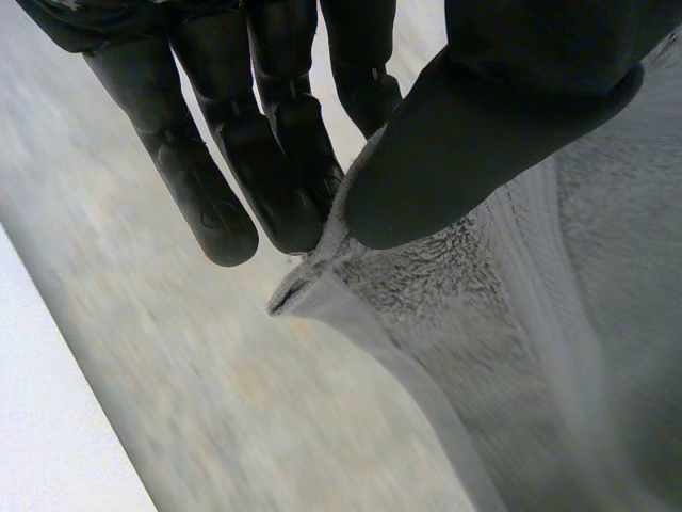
The image puts the point at (418, 495) at a depth of 0.478 m.
Seen from the camera, the point at (420, 491) lies at a depth of 0.479 m.
The point at (241, 445) has a depth from the camera of 0.523 m.
